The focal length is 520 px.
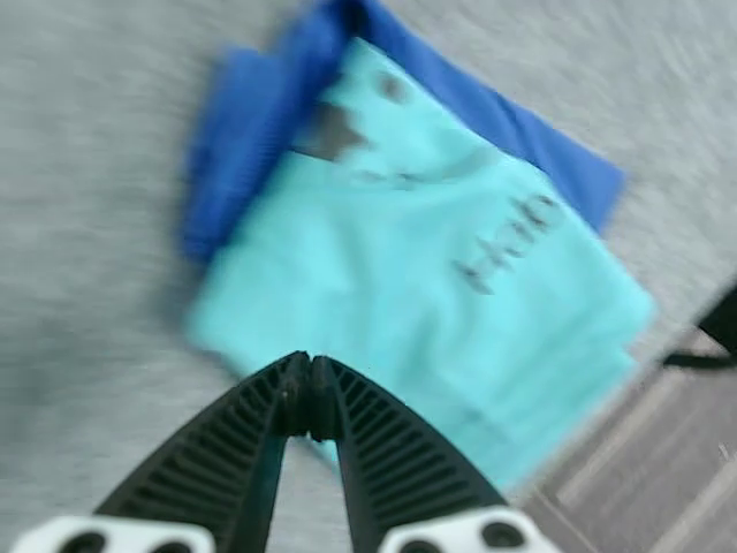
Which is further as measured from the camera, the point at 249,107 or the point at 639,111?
the point at 639,111

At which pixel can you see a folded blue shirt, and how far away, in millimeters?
(259, 128), 223 millimeters

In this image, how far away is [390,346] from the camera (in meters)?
0.222

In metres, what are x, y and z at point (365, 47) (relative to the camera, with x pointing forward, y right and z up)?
(0.224, 0.002, 0.095)

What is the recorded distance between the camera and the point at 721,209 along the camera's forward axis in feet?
0.900

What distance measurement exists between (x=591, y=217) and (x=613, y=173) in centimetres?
2.4

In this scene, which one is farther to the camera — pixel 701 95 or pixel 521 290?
pixel 701 95

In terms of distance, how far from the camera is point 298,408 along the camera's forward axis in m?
0.115

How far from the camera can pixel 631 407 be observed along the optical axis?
3.539ft

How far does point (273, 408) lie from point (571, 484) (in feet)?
3.722

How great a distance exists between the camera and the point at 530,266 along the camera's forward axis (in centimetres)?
22.0

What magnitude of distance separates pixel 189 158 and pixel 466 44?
0.457 feet

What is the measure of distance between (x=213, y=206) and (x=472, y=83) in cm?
12.9

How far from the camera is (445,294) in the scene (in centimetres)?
22.0

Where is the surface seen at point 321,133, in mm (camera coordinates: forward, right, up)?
(223, -17, 59)

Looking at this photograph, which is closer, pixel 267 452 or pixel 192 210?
pixel 267 452

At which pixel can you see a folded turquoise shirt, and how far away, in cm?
(438,298), 22.0 cm

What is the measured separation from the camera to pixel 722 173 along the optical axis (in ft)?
0.898

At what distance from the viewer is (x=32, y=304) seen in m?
0.225
